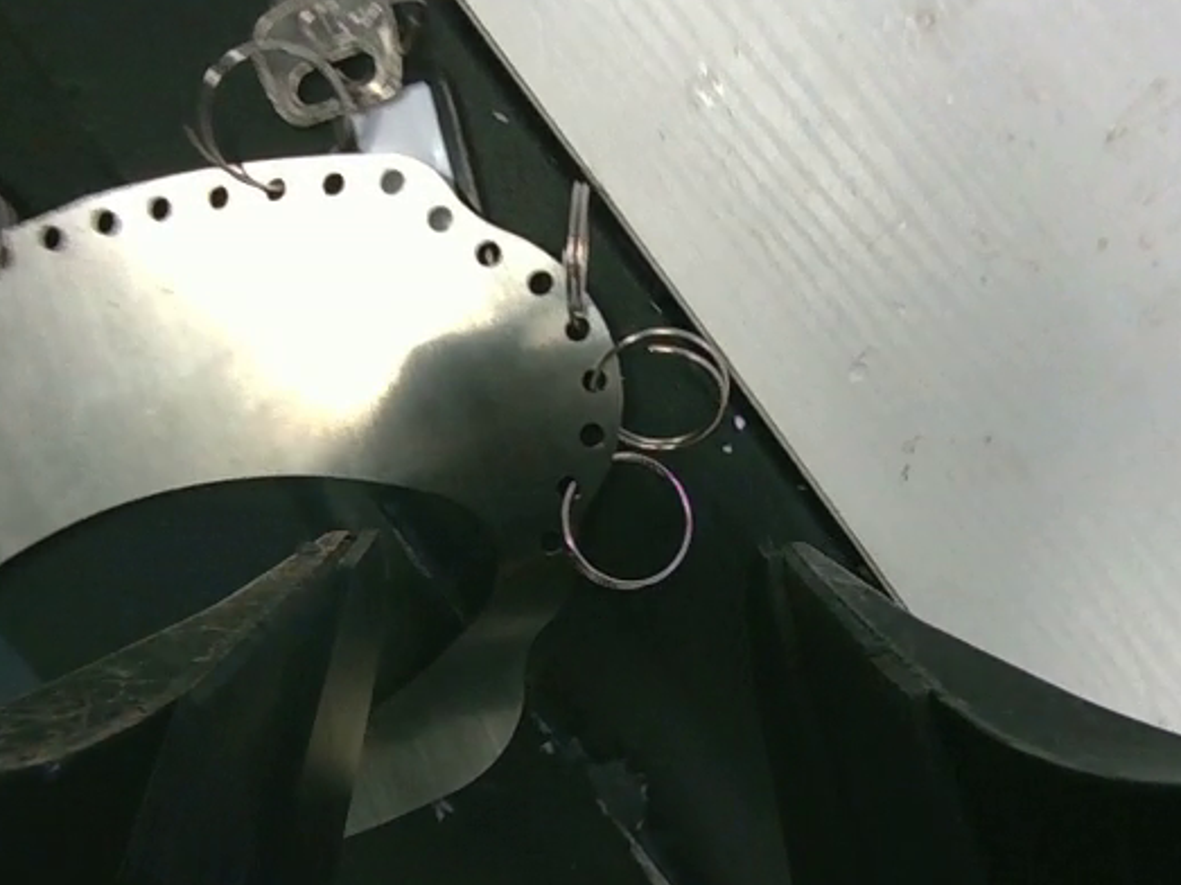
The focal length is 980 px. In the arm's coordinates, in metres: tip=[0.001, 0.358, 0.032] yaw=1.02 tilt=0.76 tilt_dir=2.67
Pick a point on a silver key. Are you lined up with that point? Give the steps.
Silver key: at (326, 23)
Where the gripper would land, going straight down: (573, 525)
Offset right in the image ≈ -0.040 m
Offset up in the image ≈ 0.084 m
Image right, in the arm's axes = (cos(yaw), sin(yaw)) = (cos(1.02), sin(1.02)) = (0.523, 0.852)
Image up, in the arm's axes = (-sin(yaw), cos(yaw)) = (-0.852, 0.523)
Move = offset right × image right + offset up × image up = -0.040 × (0.523, 0.852) + 0.084 × (-0.852, 0.523) = (-0.092, 0.010) m
Target = tip + move = (0.001, 0.358) + (-0.092, 0.010) = (-0.091, 0.368) m
Length of the move = √((-0.092)² + 0.010²) = 0.093 m
Lined up (within 0.02 m)? 0.093 ≥ 0.02, so no
